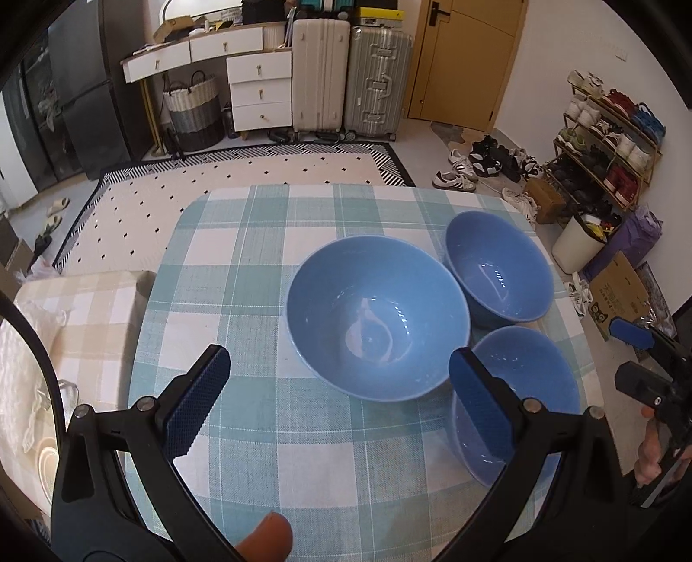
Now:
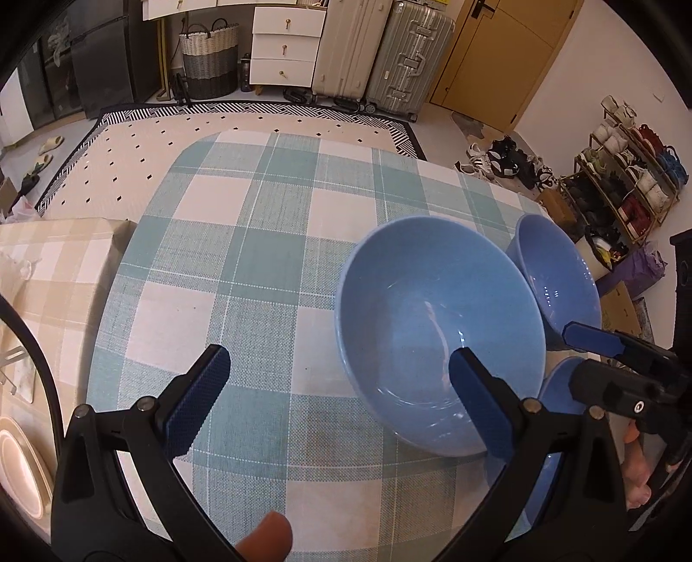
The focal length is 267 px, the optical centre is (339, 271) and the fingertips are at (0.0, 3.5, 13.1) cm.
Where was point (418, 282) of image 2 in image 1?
[364, 285]
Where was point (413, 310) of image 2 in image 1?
[364, 308]
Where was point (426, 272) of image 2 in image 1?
[370, 278]
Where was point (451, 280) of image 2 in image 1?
[388, 280]
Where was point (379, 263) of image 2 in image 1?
[323, 275]
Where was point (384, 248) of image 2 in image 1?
[324, 265]
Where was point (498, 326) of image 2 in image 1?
[432, 312]
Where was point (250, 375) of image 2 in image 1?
[246, 367]
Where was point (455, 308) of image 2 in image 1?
[398, 302]
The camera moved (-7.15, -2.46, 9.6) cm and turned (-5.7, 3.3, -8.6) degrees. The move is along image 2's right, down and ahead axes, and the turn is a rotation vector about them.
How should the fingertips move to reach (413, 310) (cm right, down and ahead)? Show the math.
Same point in image 1: (364, 308)
Lens distortion: small
Corrected for the turn = (364, 308) rotated by (5.7, -3.3, 8.6) degrees = (345, 283)
Disparity in x = 345 - 413 = -68 px
Pixels from centre = 345 - 339 = 6 px
Depth = (focal length · move right - pixels from centre · move ahead) / disparity = (267 · (-7.15) - 6 · 9.6) / (-68) = (-1909.05 - 57.6) / (-68) = -1966.65 / (-68) = 28.9 cm
Right of the camera ≈ 8.4 cm
Down from the camera ≈ 4.4 cm
Offset = (right, down, depth) - fingertips = (8.4, 4.4, 28.9) - (0.0, 3.5, 13.1) = (8.4, 0.9, 15.8) cm
Is that point where the fingertips would close? no
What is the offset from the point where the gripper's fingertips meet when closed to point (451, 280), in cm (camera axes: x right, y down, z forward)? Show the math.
Same point in image 1: (388, 280)
Lens distortion: too large to triangulate
Depth by eye ≈ 26.8 cm
Right of the camera ≈ 12.1 cm
Down from the camera ≈ 0.9 cm
Offset = (right, down, depth) - fingertips = (12.1, 0.9, 26.8) - (0.0, 3.5, 13.1) = (12.1, -2.6, 13.7) cm
Is that point where the fingertips would close? no
